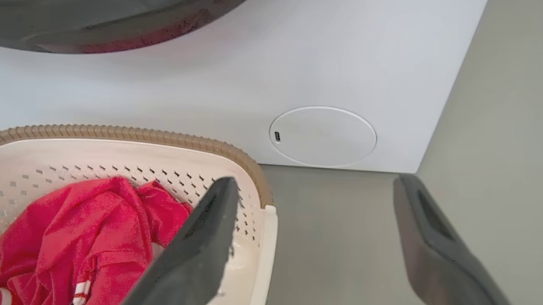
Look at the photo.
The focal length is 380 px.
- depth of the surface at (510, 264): 37.2 centimetres
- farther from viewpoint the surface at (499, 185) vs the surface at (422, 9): the surface at (499, 185)
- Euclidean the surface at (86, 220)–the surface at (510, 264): 41.5 centimetres
